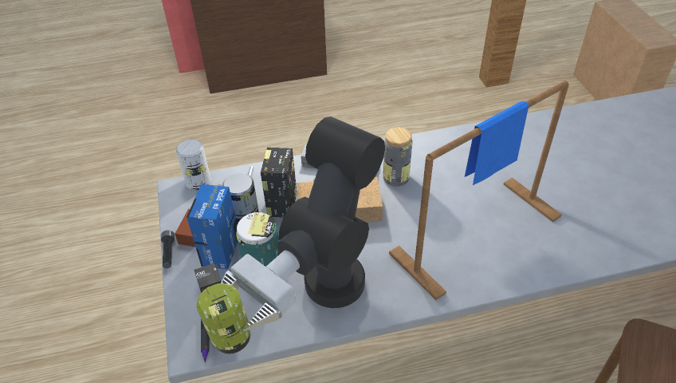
Measured point to point, the box at column 278, row 180 and the bolt at column 167, row 247 are 0.30 m apart.
Measured in 3D, the distance from point column 150, row 238 to the can at column 193, row 163 is 0.97 m.
Relative to point column 316, row 196, the box at column 278, row 180 is further back by 0.31 m.
